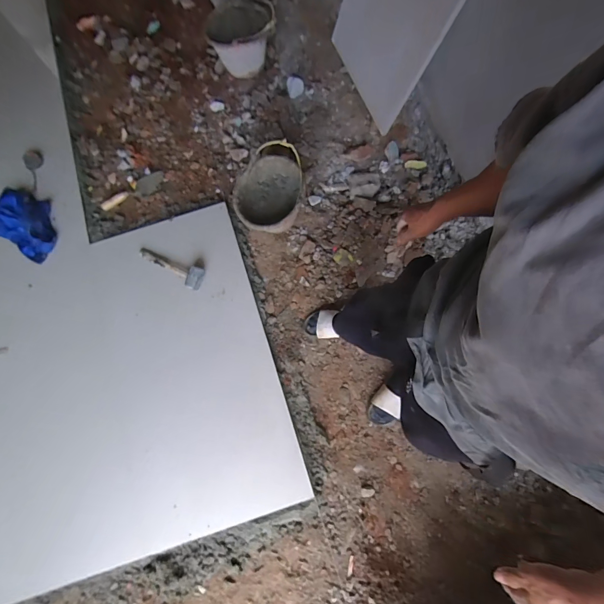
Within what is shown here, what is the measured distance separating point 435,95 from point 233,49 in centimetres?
91.4

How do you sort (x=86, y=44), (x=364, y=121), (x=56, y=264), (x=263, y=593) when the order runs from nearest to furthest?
(x=263, y=593) < (x=56, y=264) < (x=364, y=121) < (x=86, y=44)

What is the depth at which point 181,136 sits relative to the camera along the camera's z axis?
1589 millimetres

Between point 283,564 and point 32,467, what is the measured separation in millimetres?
966

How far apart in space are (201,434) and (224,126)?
1.368 metres

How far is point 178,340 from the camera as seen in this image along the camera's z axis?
1.328 metres

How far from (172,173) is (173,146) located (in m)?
0.152

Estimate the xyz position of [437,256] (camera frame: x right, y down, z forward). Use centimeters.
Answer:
(55.7, -18.7, 136.7)

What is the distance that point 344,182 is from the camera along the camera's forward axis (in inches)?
57.02

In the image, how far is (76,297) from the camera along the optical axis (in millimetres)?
1350

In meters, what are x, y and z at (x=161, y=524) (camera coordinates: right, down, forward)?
(-0.484, 0.767, 1.143)

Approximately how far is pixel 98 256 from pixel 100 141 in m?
0.626

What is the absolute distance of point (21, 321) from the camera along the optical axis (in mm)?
1324

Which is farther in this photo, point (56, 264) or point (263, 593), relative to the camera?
point (56, 264)

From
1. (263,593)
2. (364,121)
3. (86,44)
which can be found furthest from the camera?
(86,44)

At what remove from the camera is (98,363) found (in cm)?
130.0

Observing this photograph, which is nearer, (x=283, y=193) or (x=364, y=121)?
(x=283, y=193)

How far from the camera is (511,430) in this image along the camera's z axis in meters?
0.294

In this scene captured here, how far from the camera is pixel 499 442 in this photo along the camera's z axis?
0.327 metres

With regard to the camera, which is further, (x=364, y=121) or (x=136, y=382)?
(x=364, y=121)

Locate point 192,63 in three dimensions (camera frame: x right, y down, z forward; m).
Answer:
(-0.575, -1.247, 1.738)

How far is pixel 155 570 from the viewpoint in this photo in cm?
111.5

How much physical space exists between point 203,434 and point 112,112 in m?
1.593
